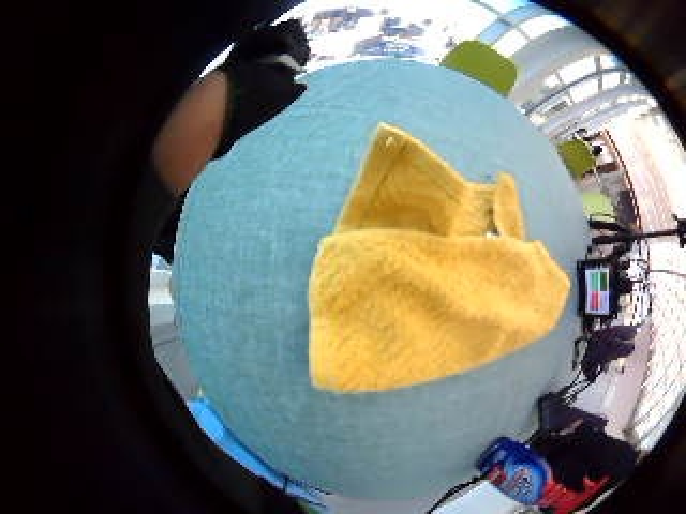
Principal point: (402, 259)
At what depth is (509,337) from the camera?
0.463 ft

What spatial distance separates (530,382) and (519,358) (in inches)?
2.50

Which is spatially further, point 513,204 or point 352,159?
point 513,204

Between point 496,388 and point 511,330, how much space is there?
0.293ft

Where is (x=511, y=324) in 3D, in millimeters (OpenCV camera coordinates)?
(105, 63, 141)

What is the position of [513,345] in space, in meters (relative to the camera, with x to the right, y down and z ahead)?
(0.115, 0.090, 0.144)

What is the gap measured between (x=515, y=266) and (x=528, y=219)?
9.5 cm

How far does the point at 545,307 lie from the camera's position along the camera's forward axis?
6.41 inches

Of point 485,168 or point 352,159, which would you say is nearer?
point 352,159

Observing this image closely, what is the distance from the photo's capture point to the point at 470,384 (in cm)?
14.6

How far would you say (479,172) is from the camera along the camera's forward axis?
0.577 ft

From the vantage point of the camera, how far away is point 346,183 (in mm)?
121

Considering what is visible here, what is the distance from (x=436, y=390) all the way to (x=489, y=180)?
23.6cm

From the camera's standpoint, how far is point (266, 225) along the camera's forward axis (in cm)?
10.3

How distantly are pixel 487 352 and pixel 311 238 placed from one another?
17.8 centimetres

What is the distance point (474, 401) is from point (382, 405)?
0.363ft

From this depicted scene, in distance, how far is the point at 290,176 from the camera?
0.110 meters

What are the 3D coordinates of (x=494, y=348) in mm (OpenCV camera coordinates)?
(87, 85, 138)

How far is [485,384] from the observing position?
15.1 centimetres

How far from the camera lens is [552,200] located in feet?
0.737
